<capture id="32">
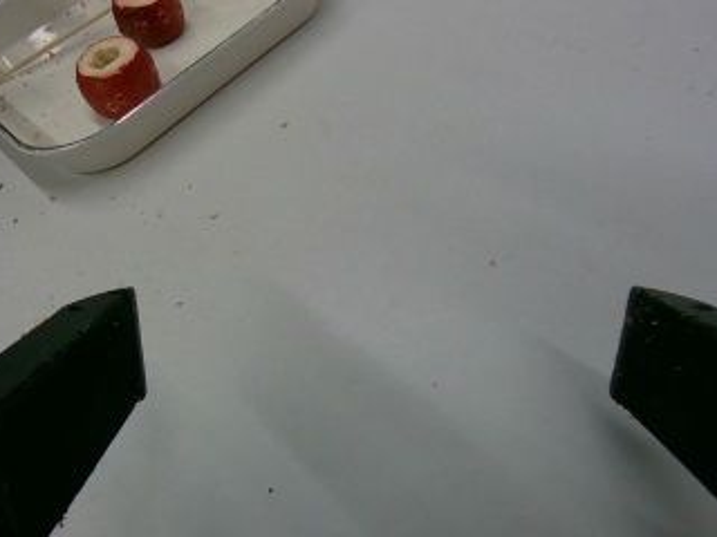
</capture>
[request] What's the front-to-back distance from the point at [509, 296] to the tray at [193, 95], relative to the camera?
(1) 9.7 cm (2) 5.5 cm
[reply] 2
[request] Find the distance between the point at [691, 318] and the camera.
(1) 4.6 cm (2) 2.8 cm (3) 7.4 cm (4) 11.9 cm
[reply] 3
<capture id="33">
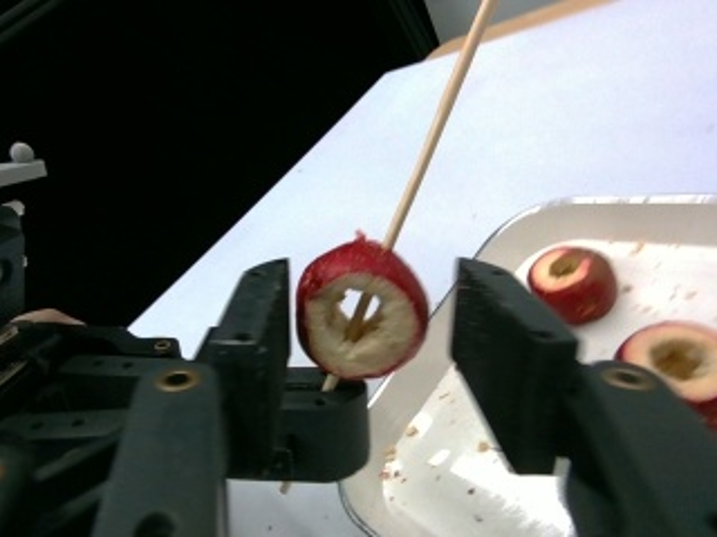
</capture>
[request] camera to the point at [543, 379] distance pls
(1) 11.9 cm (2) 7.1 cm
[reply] 2
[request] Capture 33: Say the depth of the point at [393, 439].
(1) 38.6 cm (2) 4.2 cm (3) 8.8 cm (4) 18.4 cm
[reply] 4
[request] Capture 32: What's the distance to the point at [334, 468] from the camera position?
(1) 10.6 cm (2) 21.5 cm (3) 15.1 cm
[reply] 1
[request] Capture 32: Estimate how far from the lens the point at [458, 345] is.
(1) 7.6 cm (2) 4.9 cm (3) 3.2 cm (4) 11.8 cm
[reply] 4
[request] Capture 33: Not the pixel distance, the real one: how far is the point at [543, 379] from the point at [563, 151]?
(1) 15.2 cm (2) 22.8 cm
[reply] 2
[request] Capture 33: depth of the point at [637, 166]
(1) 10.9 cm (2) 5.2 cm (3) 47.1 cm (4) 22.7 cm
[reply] 4
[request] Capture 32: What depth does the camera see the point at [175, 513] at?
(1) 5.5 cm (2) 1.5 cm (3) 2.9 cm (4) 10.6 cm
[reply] 4
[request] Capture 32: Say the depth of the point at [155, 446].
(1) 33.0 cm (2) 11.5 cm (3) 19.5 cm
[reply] 2
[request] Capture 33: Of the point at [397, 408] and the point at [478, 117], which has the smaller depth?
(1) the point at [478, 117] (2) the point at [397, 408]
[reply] 2
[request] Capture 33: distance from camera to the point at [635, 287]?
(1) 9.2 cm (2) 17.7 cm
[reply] 2
